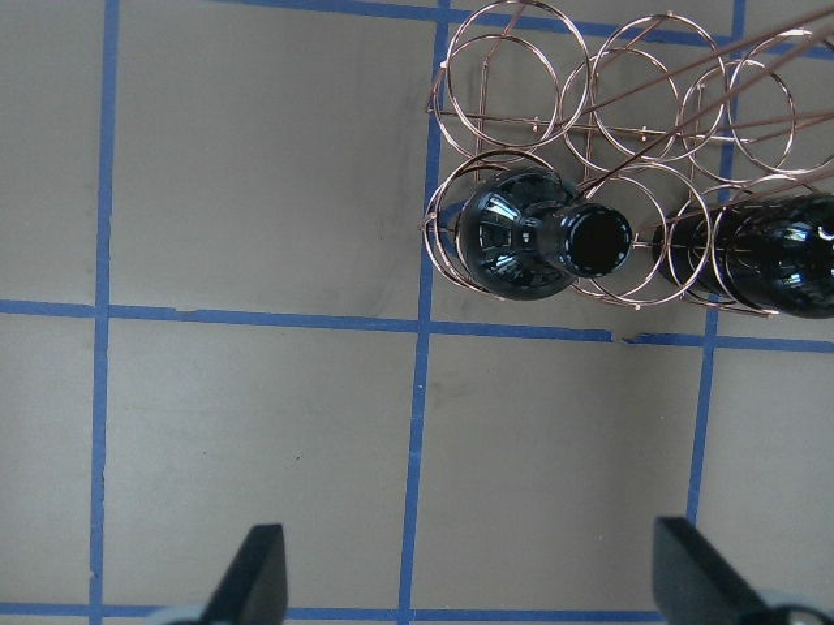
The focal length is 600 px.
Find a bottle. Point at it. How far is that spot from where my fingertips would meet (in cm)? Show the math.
Where the fingertips would meet: pixel (465, 535), depth: about 16.0 cm
Bottle: pixel (528, 235), depth: about 28.3 cm
Forward = object depth - fingertip depth = 28.3 - 16.0 = 12.3 cm
Right of the fingertips: about 3.8 cm
Down from the fingertips: about -9.5 cm
Distance = sqrt(forward^2 + right^2 + down^2) = sqrt(12.3^2 + 3.8^2 + (-9.5)^2) = 16.0 cm
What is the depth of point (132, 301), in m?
0.46
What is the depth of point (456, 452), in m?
0.49
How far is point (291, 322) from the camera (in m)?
0.47
